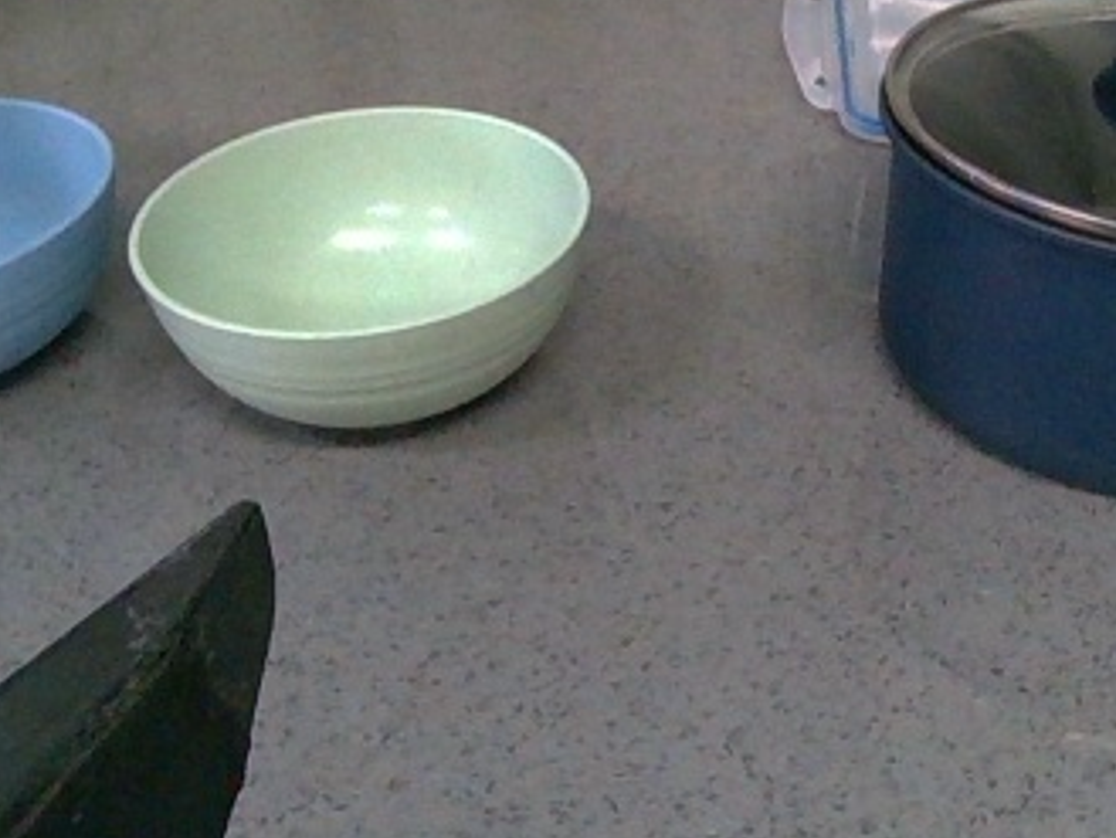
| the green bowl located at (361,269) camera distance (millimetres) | 458 |
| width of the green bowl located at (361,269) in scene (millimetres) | 124 |
